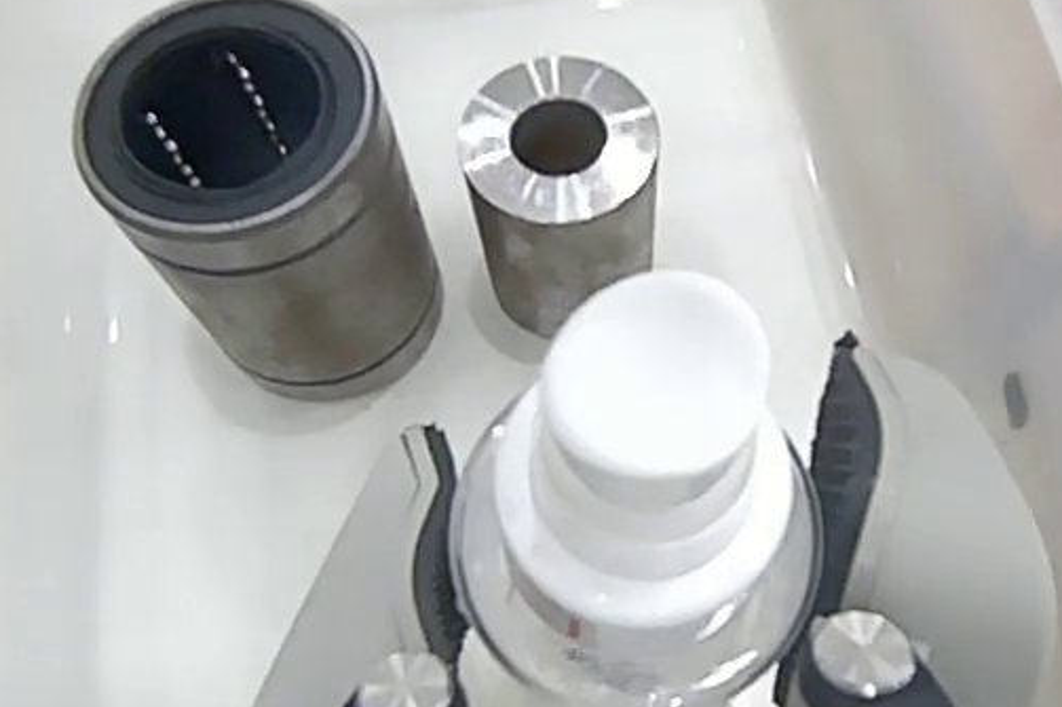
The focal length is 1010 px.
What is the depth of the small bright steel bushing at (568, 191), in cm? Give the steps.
Actual size ≈ 3.6 cm
Opposite edges: (473, 215), (658, 170)
Size in the image = √((658 − 473)² + (215 − 170)²) = 190 px
Distance from the camera = focal length × actual size ÷ size in the image = 1010 × 3.6 ÷ 190 = 19.1 cm
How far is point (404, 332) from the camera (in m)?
0.22
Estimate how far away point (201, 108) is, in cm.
18.5
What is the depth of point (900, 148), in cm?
20.5
